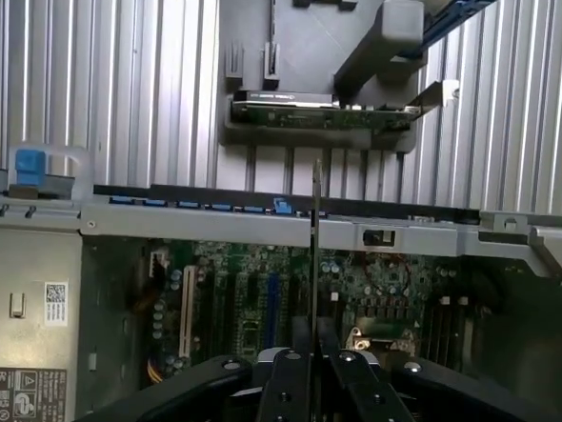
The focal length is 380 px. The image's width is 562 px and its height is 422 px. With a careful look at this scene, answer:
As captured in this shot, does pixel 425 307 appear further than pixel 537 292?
Yes

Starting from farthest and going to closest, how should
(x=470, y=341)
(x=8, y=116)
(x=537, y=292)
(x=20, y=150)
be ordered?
1. (x=470, y=341)
2. (x=8, y=116)
3. (x=537, y=292)
4. (x=20, y=150)

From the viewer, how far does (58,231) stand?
0.210 m

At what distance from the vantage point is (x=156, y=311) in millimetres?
363

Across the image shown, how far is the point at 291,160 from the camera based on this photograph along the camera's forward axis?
0.393 meters

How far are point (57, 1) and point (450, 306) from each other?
49.9cm

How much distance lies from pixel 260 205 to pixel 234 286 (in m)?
0.084

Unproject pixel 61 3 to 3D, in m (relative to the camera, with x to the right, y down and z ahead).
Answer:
(-0.213, -0.202, 0.364)

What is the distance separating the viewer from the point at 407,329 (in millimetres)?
391

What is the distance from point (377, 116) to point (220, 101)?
157 millimetres

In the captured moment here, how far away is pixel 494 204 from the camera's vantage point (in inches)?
16.49

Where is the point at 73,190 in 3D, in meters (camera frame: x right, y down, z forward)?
(-0.130, -0.013, 0.233)

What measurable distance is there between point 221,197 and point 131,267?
0.105 m

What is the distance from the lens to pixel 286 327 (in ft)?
1.238

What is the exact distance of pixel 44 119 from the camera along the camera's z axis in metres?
0.363

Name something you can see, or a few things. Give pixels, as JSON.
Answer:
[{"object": "ram", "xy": [316, 244]}]

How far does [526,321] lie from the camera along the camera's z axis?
31.4 centimetres

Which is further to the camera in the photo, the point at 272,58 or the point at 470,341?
the point at 470,341
